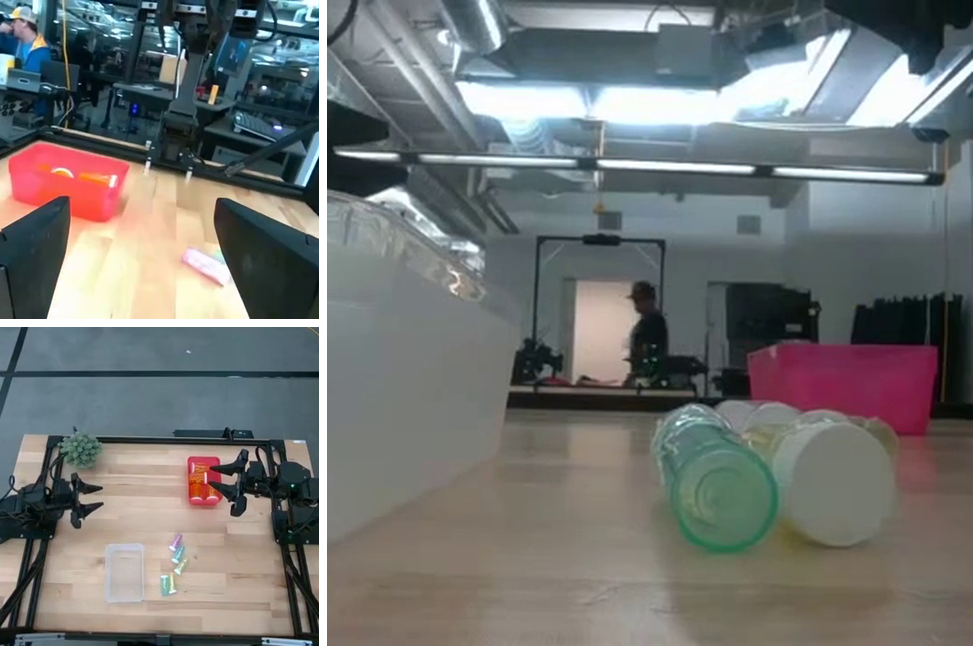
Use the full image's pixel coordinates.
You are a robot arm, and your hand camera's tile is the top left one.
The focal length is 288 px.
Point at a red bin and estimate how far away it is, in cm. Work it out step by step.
Location: (68, 184)
Endpoints: (9, 167), (121, 194)
Span in the image = √((121 − 9)² + (194 − 167)²) = 115 px
Actual span ≈ 18.0 cm
Depth = focal length × actual span ÷ span in the image = 288 × 18.0 ÷ 115 = 45.1 cm
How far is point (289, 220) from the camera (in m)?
0.59
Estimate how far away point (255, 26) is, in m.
0.41
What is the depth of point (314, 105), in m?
3.52
